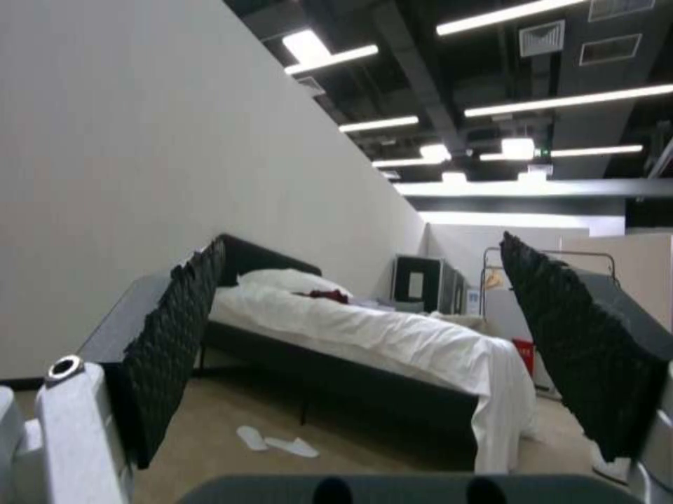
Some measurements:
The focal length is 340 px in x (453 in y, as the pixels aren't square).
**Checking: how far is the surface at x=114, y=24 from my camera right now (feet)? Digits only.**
6.1

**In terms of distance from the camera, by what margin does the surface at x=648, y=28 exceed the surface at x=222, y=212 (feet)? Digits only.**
4.7

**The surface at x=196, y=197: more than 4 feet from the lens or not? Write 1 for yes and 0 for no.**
1

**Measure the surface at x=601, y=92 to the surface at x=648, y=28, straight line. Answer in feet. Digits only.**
3.4

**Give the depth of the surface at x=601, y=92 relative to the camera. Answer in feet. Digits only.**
16.2

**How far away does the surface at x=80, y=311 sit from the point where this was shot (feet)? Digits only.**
5.9

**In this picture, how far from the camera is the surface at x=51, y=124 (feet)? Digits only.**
5.4

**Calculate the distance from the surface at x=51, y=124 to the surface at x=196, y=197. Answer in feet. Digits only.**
2.7

